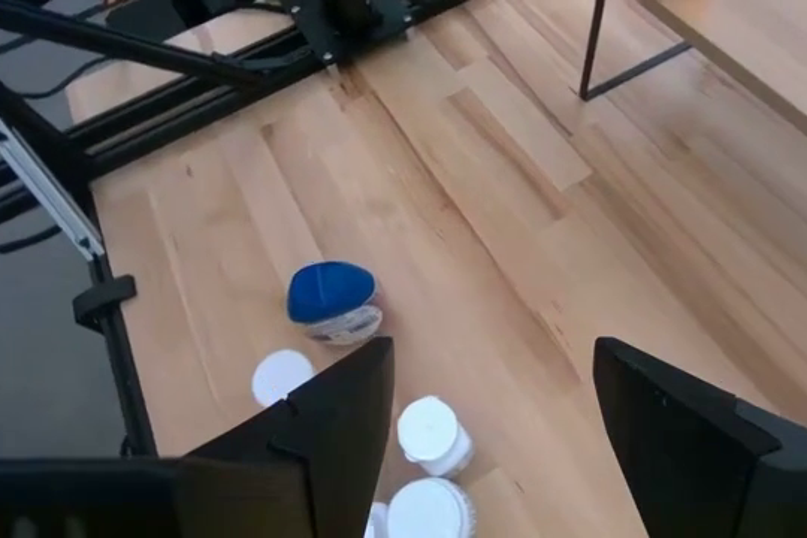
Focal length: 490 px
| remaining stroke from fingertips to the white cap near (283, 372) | 0.213 meters |
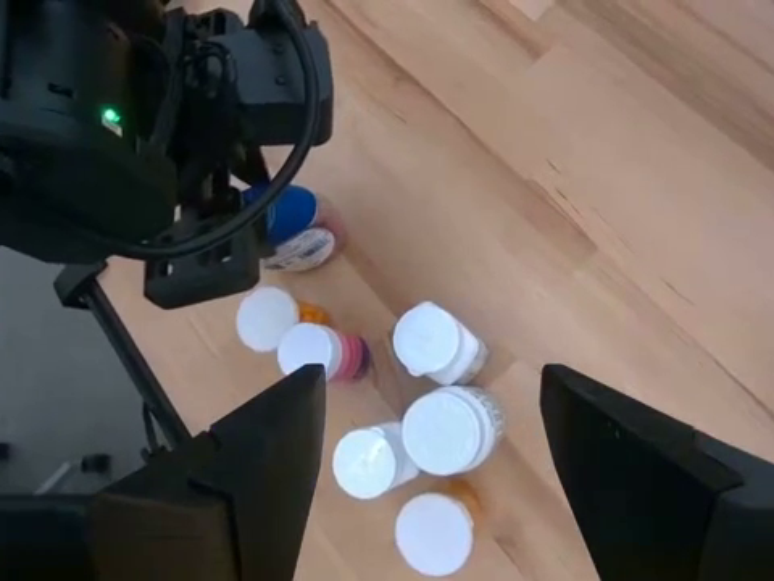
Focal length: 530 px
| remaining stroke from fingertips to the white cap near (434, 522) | 0.140 meters |
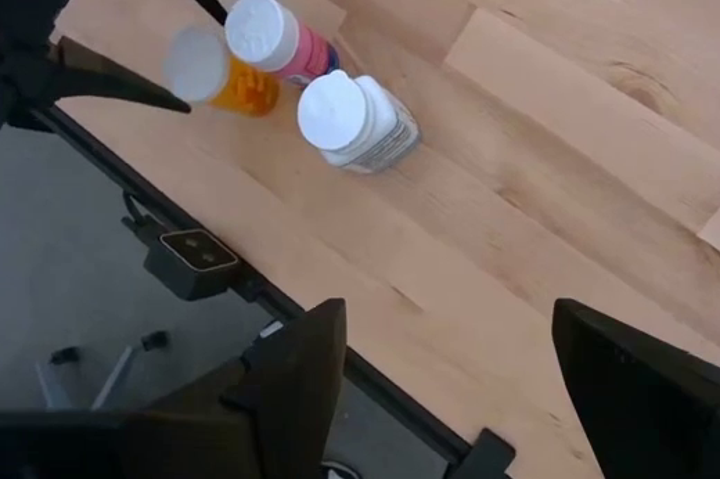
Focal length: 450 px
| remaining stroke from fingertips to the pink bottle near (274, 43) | 0.173 meters |
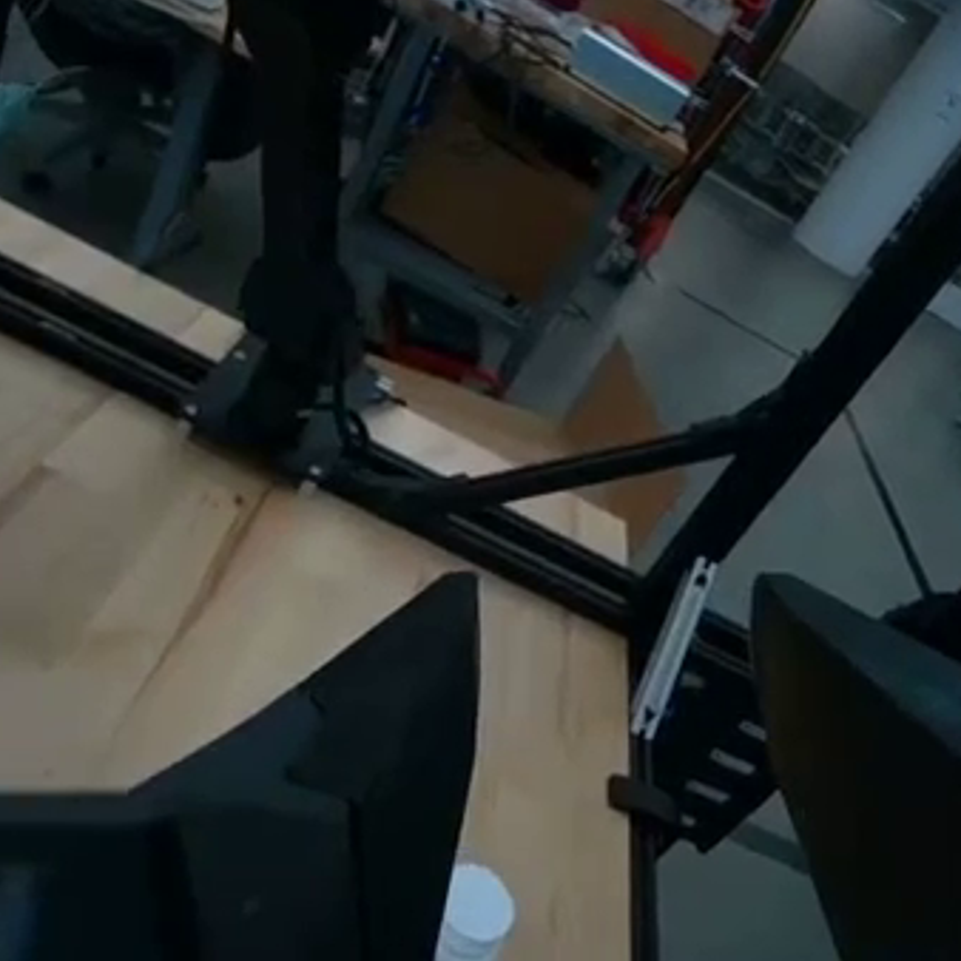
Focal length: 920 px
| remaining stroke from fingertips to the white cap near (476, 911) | 0.243 meters |
